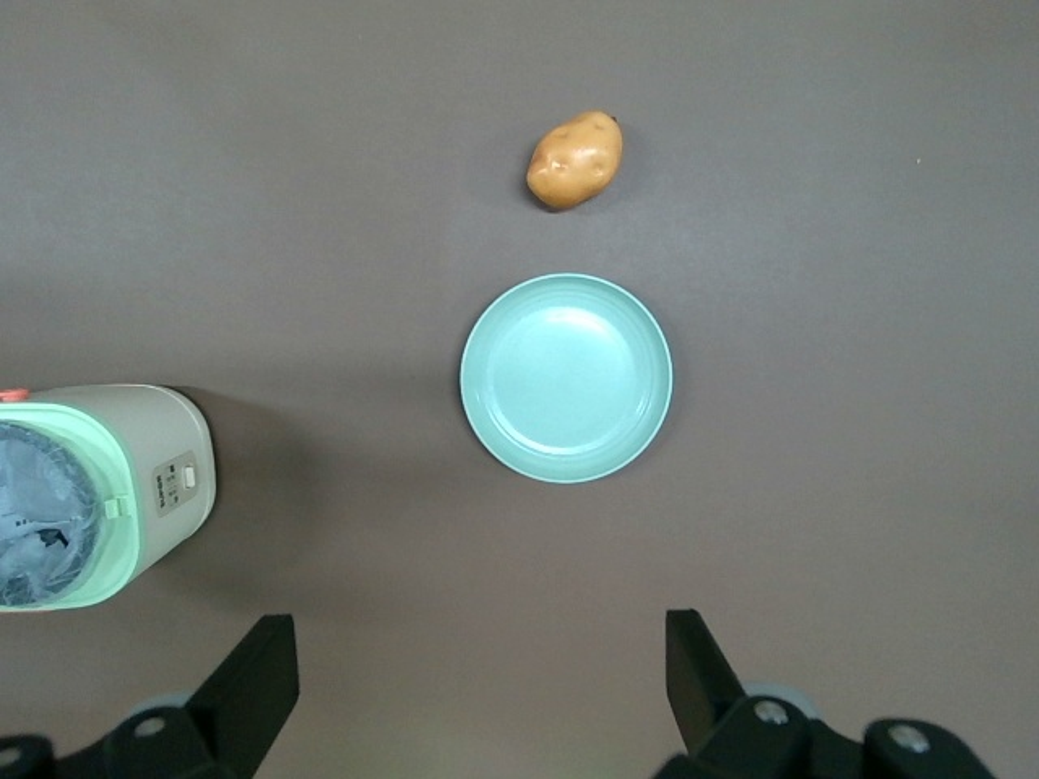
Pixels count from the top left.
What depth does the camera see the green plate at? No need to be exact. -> 60 cm.
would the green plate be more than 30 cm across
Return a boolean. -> False
